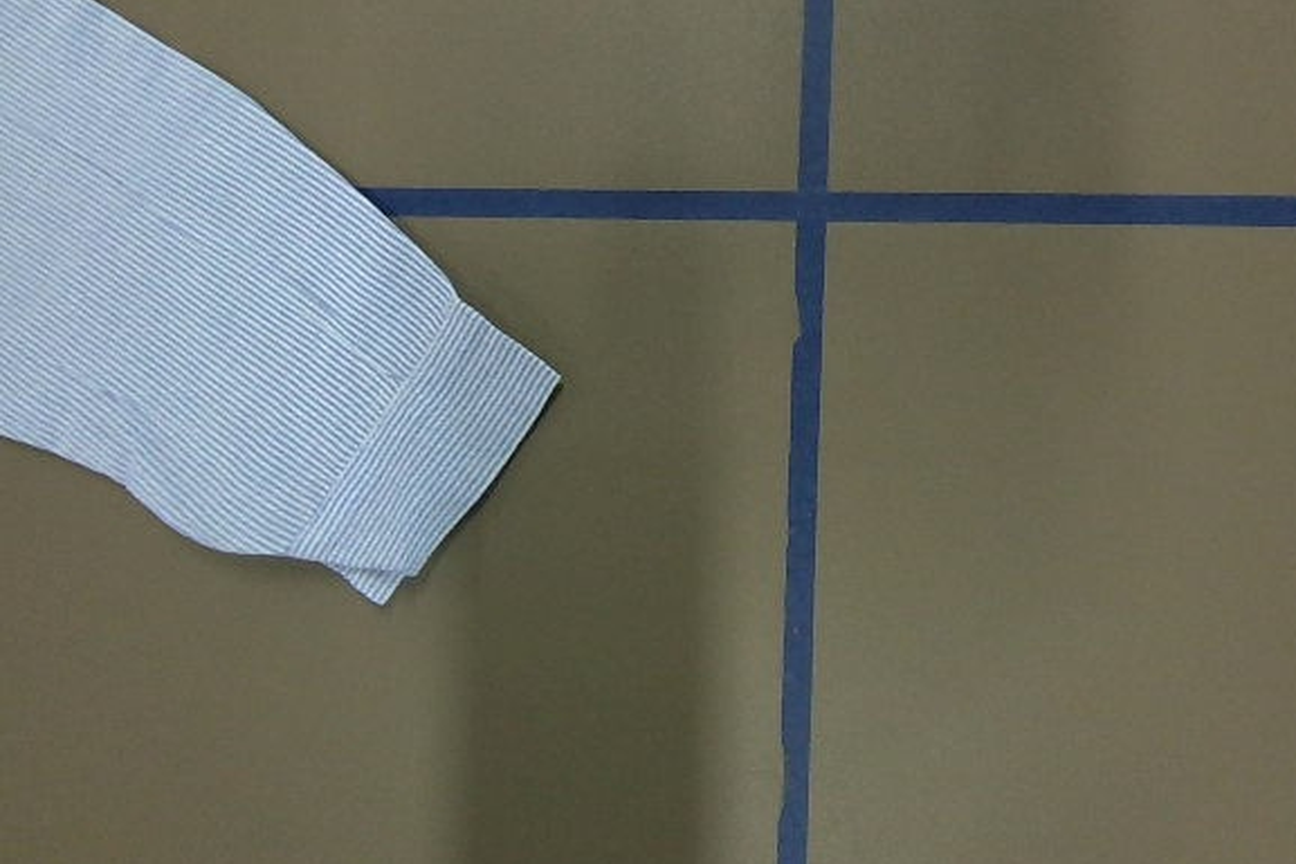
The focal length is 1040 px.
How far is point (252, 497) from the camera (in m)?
0.359
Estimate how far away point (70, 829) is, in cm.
37.0
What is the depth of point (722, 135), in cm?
35.2
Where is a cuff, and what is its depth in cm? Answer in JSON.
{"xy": [466, 407], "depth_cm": 35.7}
